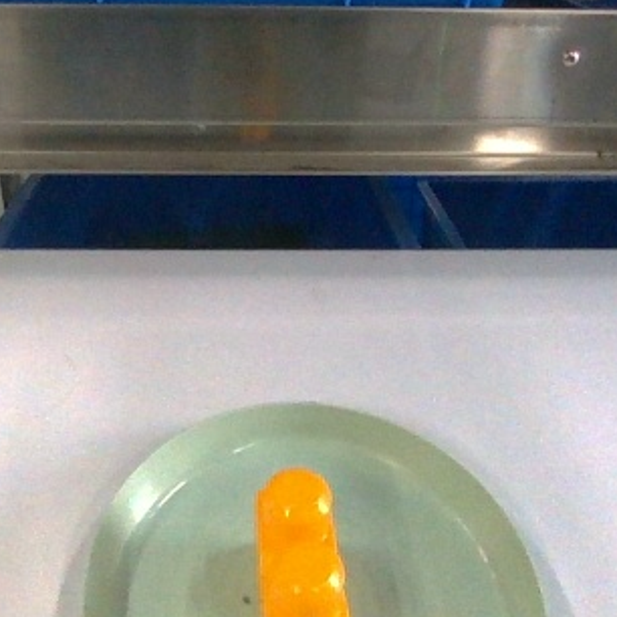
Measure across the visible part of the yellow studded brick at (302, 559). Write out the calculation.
Physical size ≈ 3.2 cm
Endpoints: (256, 563), (342, 557)
Apparent size = sqrt((342 - 256)^2 + (563 - 557)^2) = 86 px
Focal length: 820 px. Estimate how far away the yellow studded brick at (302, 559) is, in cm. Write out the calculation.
Depth = focal length * physical size / apparent size = 820 * 3.2 / 86 = 30.5 cm
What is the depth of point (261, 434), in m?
0.396
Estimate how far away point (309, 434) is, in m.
0.398
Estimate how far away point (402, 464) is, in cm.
38.4
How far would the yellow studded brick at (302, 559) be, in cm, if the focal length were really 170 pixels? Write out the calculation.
Depth = focal length * physical size / apparent size = 170 * 3.2 / 86 = 6.3 cm
